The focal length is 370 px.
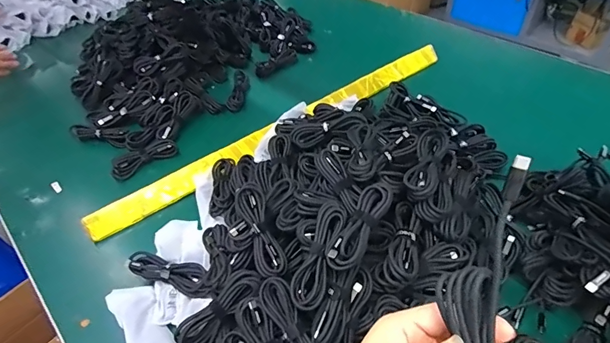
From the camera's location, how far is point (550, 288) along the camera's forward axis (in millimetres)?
430

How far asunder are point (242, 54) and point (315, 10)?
0.336 meters

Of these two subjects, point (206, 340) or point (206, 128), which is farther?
point (206, 128)

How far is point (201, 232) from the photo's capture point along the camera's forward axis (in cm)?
51.7

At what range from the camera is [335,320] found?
369 mm

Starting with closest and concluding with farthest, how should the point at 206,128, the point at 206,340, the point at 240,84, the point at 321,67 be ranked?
the point at 206,340
the point at 206,128
the point at 240,84
the point at 321,67

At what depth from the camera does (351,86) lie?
0.732m

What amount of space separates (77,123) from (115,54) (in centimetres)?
17.7

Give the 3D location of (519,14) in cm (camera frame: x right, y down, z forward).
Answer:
(118.1, -86.6, 206.1)

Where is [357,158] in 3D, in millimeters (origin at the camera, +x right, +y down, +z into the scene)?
(62, -15, 441)

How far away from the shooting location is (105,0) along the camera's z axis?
108.8 cm

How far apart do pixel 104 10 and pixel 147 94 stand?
1.818ft

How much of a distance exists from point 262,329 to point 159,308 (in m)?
0.140

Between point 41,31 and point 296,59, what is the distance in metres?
0.722

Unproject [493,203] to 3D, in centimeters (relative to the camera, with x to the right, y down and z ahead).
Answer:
(25.9, 4.5, 51.6)

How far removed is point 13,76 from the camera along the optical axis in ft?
2.816

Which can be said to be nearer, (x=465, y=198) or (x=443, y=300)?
(x=443, y=300)

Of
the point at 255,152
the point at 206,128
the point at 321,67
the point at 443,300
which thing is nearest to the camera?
the point at 443,300

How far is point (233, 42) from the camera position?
0.966 metres

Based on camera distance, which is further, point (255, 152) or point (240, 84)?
point (240, 84)

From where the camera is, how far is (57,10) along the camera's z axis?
103.7cm

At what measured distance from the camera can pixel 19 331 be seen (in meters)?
0.895

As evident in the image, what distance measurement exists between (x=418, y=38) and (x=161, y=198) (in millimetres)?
694
